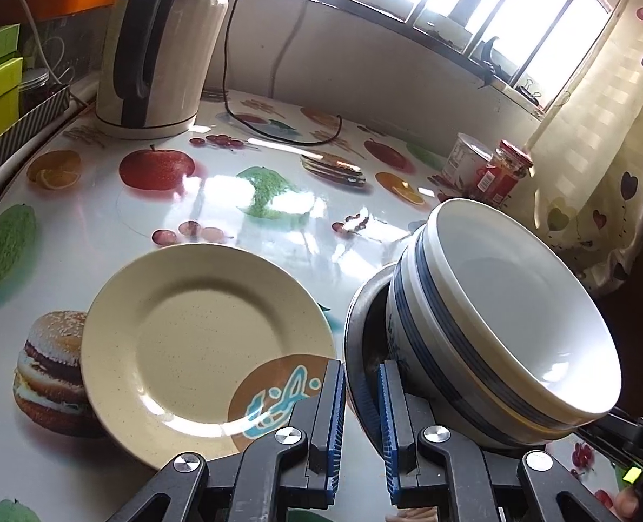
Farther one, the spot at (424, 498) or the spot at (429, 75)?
The spot at (429, 75)

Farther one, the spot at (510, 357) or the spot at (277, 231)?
The spot at (277, 231)

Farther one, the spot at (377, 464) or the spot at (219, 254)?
The spot at (219, 254)

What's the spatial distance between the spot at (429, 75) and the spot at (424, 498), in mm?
686 mm

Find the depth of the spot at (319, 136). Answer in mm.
494 mm

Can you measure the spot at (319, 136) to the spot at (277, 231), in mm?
258 mm

